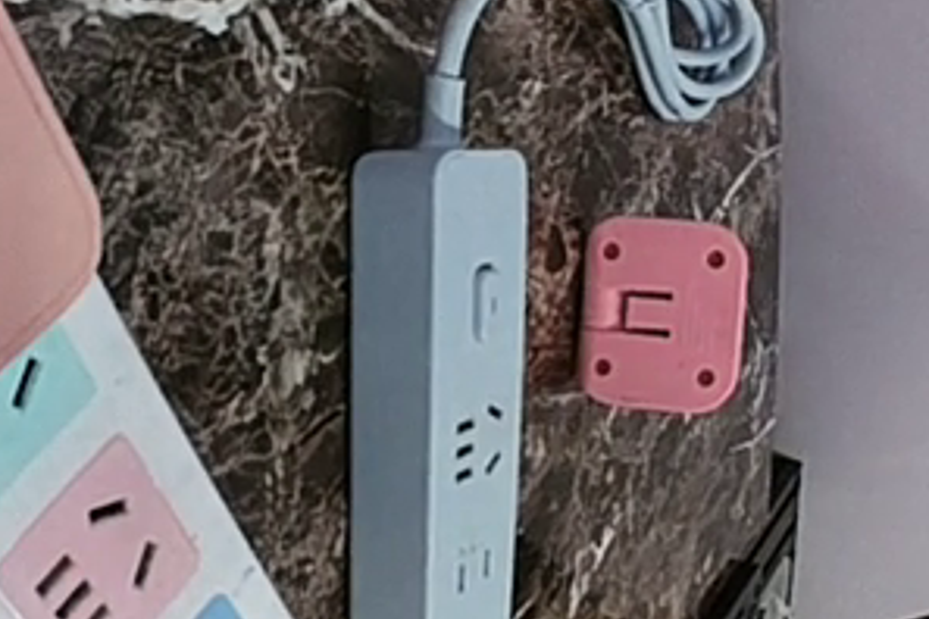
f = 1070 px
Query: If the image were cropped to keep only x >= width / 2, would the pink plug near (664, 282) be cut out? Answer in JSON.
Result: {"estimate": "no"}
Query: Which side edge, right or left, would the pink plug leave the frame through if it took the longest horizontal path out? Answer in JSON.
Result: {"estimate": "left"}
